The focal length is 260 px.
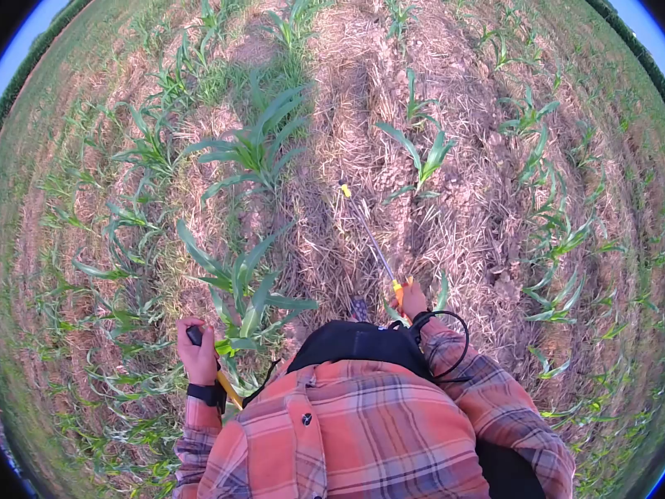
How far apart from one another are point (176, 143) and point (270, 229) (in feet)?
3.032

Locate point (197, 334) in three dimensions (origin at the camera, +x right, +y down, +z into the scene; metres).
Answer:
(-0.217, 0.134, 0.351)

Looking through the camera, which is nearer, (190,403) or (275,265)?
(190,403)

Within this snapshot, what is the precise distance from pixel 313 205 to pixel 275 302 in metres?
0.571

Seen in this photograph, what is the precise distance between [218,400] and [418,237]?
45.21 inches

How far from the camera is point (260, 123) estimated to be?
91.6 centimetres

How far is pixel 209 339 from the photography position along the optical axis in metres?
0.355

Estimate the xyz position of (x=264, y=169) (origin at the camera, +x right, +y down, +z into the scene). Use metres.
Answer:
(-0.326, -0.384, 1.154)

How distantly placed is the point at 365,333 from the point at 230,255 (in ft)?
3.340

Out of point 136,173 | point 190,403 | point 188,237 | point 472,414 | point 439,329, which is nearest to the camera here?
point 472,414

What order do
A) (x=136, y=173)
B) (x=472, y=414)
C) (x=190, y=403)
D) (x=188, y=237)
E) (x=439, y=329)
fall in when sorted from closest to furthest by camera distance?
(x=472, y=414) < (x=190, y=403) < (x=439, y=329) < (x=188, y=237) < (x=136, y=173)

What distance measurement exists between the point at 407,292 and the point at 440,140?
817 millimetres

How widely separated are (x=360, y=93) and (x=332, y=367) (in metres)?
1.536

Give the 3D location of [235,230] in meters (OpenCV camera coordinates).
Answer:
(-0.488, -0.095, 1.228)

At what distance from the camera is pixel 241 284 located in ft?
2.851

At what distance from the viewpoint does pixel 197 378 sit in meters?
0.327

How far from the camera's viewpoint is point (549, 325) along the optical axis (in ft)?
3.475

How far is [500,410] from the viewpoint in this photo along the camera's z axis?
18.9 centimetres

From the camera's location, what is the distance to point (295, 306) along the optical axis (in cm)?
93.7

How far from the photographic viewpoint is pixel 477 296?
46.60 inches

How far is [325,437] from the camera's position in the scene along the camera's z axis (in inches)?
6.96

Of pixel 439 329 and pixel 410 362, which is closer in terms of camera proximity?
pixel 410 362

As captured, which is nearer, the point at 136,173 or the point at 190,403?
the point at 190,403
